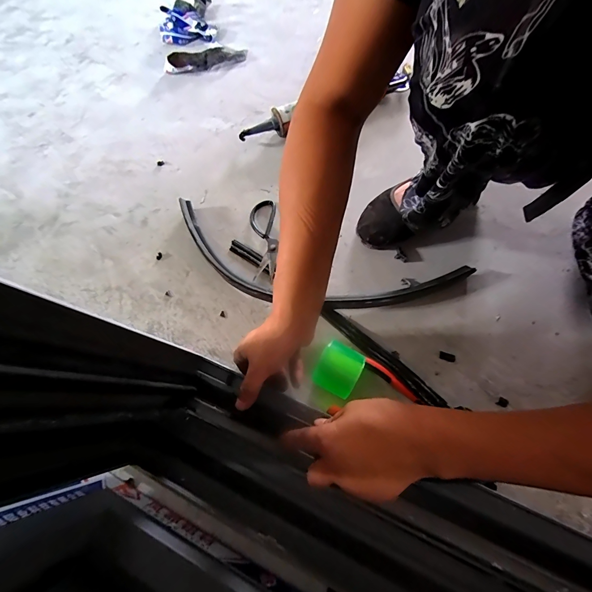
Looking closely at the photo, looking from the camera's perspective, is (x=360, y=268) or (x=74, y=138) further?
(x=74, y=138)

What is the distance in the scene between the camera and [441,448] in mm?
231

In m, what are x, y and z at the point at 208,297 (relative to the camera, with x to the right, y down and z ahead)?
(-0.139, 0.002, 0.489)

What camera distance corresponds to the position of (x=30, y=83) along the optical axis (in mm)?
781

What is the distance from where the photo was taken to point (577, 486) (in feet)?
0.666

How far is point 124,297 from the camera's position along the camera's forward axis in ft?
1.620

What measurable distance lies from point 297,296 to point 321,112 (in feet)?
0.569

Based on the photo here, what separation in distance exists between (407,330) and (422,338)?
24mm

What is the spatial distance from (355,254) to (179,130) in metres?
0.487

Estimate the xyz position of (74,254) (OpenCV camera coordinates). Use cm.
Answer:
(-38.5, -7.3, 53.7)

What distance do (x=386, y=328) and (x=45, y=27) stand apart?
127.0cm

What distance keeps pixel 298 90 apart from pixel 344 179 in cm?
55.7

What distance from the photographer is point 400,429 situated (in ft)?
0.815

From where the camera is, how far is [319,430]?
0.292m

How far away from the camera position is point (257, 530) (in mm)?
316

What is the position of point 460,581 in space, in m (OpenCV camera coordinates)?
(0.160, 0.277, 0.300)

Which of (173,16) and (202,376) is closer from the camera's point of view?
(202,376)

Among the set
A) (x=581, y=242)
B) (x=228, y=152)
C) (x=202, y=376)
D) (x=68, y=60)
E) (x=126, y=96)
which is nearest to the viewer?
(x=202, y=376)

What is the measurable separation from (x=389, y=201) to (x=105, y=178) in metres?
0.549

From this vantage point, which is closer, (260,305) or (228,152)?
(260,305)

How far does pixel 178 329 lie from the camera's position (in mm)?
461

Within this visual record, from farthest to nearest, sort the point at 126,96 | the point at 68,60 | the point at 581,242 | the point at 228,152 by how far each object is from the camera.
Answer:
the point at 68,60 > the point at 126,96 > the point at 228,152 > the point at 581,242

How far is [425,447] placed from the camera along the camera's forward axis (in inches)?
9.34
